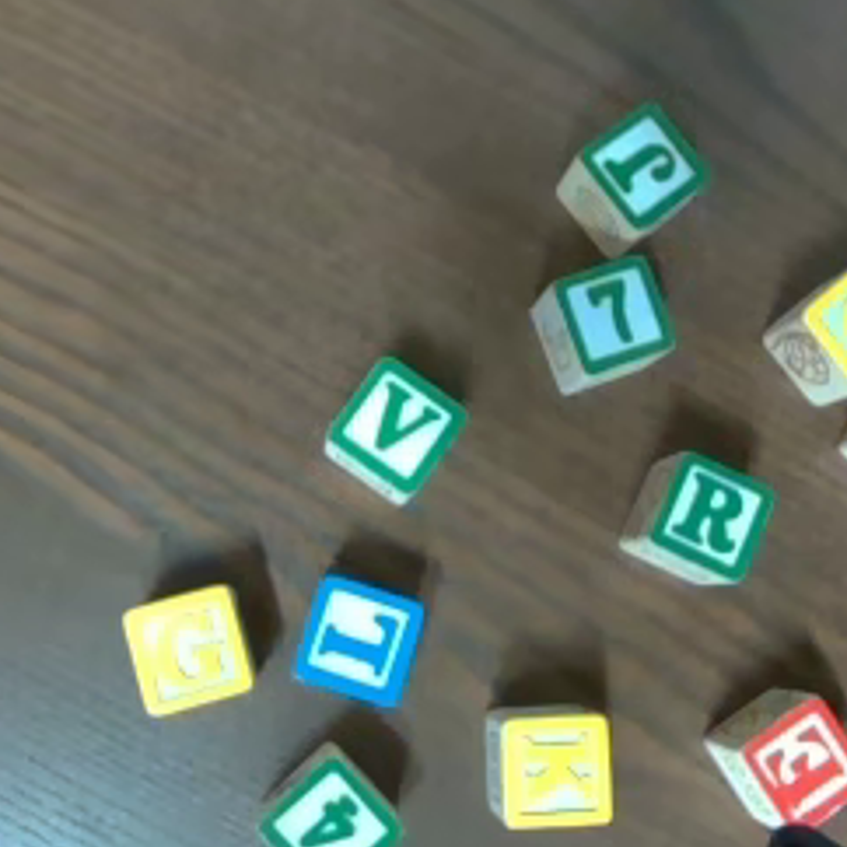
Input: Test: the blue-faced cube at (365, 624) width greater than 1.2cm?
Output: yes
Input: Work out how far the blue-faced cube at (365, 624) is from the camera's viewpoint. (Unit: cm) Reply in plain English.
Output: The depth is 31.8cm.
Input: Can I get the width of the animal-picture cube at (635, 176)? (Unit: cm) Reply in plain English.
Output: Around 3.8cm across.
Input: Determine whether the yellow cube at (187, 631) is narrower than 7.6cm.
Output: yes
